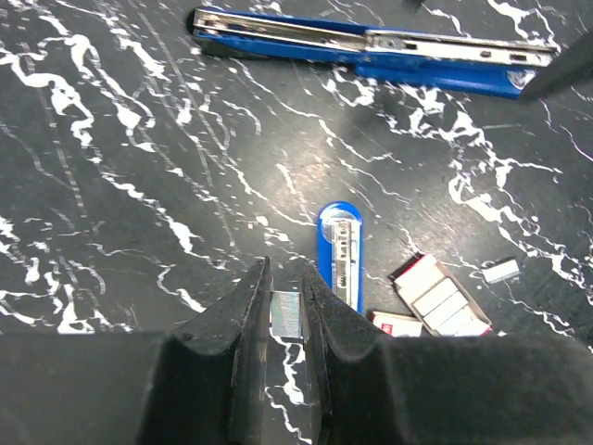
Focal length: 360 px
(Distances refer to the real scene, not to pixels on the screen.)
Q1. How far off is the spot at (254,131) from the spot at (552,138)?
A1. 24.4 centimetres.

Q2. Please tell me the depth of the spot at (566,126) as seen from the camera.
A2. 29.3 centimetres.

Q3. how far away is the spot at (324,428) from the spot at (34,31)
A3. 39.0 centimetres.

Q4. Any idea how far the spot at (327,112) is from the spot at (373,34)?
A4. 6.6 centimetres.

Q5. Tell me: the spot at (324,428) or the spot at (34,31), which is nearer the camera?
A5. The spot at (324,428).

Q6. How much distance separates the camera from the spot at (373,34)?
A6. 27.3 centimetres.

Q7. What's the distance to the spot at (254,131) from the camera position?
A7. 30.3 centimetres.

